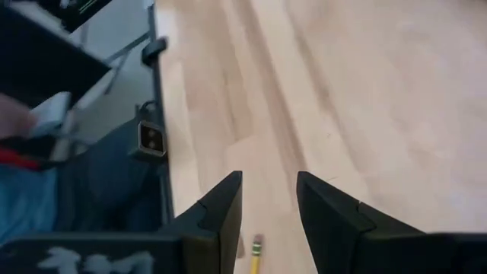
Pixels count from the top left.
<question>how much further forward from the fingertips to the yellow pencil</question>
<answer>I'd say 11.5 cm.</answer>
